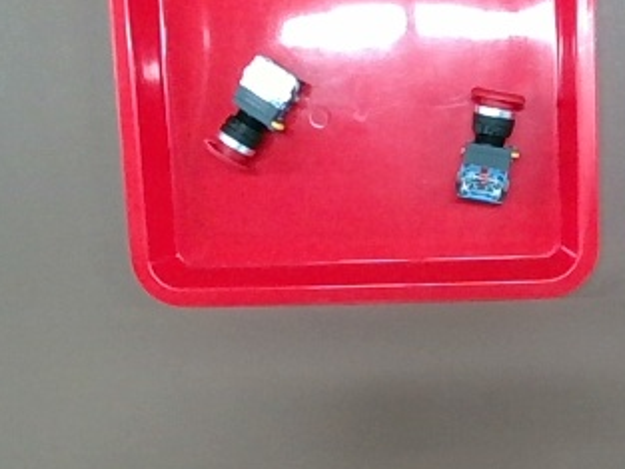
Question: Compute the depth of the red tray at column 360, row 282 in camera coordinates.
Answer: 55.4 cm.

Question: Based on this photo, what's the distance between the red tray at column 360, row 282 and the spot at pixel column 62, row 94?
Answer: 25.9 cm.

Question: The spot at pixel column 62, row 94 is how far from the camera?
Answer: 60.4 cm.

